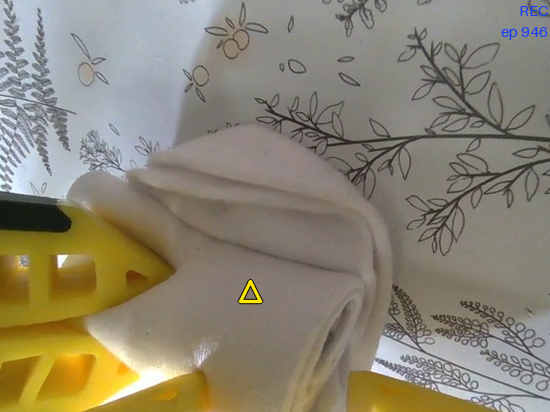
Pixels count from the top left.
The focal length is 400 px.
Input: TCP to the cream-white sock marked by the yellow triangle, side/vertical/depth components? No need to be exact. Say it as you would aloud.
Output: left by one centimetre / up by two centimetres / forward by one centimetre
